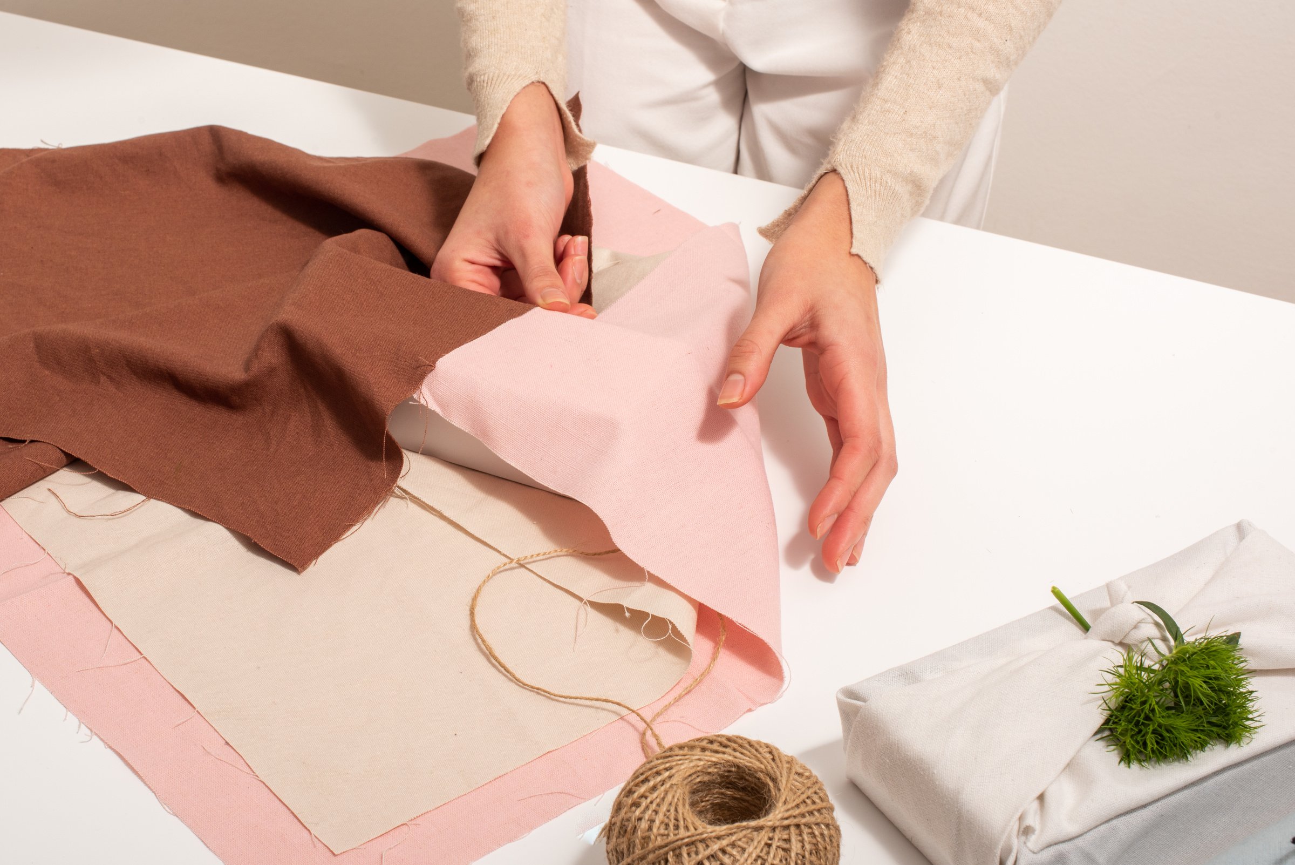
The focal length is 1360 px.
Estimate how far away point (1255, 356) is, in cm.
80.0
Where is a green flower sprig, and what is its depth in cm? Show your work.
Pixel: (1173, 694)
Edges: (1104, 684), (1256, 713)
Apparent size = sqrt((1256 - 1104)^2 + (713 - 684)^2) = 155 px
Real size ≈ 6.0 cm
Distance from the camera = focal length * real size / apparent size = 1360 * 6.0 / 155 = 52.6 cm
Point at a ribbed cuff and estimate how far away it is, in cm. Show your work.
Pixel: (864, 214)
Edges: (791, 203), (907, 222)
Apparent size = sqrt((907 - 791)^2 + (222 - 203)^2) = 118 px
Real size ≈ 6.8 cm
Distance from the camera = focal length * real size / apparent size = 1360 * 6.8 / 118 = 78.4 cm
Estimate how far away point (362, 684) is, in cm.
59.7
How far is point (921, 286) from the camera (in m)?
0.850
